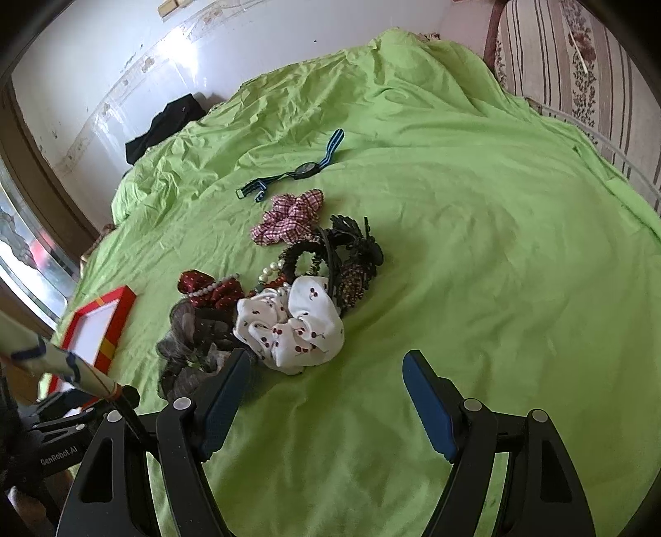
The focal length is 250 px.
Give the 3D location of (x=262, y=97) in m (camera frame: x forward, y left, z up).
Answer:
(0.426, 0.137, 0.406)

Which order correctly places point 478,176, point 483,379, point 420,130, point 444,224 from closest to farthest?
point 483,379 → point 444,224 → point 478,176 → point 420,130

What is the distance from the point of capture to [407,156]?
0.31 m

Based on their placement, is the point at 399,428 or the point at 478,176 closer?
the point at 399,428

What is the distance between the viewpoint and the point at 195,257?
34.6 cm

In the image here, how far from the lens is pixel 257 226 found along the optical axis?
0.962 ft

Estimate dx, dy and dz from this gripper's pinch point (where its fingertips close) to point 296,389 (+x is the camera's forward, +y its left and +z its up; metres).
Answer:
(0.033, 0.022, -0.035)

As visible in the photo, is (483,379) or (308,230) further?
(308,230)

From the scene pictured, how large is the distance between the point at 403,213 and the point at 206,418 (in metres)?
0.24

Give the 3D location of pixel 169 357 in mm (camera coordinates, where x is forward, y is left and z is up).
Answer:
(176, 131, -60)

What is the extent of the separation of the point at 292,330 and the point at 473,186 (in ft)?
0.80

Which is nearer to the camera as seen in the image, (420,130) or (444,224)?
(444,224)

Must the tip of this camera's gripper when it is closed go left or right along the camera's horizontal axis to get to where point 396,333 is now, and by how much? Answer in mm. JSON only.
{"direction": "right", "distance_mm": 48}

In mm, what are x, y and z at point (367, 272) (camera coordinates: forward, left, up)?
(204, -33, 11)

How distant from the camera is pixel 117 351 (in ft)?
0.93

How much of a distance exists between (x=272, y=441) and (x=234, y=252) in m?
0.24

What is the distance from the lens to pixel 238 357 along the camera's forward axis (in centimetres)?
10.1

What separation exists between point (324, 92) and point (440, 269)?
43.9 centimetres

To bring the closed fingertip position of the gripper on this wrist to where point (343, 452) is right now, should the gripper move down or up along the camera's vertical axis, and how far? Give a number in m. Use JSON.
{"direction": "down", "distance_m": 0.064}

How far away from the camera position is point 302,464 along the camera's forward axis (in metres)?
0.13

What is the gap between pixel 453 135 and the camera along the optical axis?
282 mm

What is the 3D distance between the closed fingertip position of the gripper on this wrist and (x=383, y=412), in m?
0.05

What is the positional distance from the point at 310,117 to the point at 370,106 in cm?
11.7

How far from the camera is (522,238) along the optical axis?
0.559 feet

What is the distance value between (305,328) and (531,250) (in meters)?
0.19

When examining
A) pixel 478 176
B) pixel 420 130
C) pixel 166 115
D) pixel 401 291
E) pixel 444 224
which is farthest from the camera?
pixel 166 115

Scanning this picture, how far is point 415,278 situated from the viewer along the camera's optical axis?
192 mm
